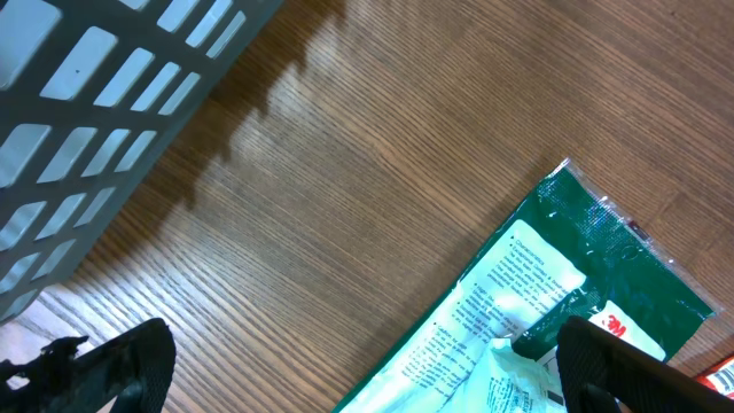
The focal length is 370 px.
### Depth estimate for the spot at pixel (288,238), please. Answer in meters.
Approximately 0.238 meters

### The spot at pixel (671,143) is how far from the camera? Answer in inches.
Approximately 8.9 inches

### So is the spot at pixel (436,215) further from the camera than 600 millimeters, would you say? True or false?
False

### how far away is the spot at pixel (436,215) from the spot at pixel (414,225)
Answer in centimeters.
Approximately 1.5 centimeters

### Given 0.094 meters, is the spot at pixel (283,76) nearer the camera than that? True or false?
False

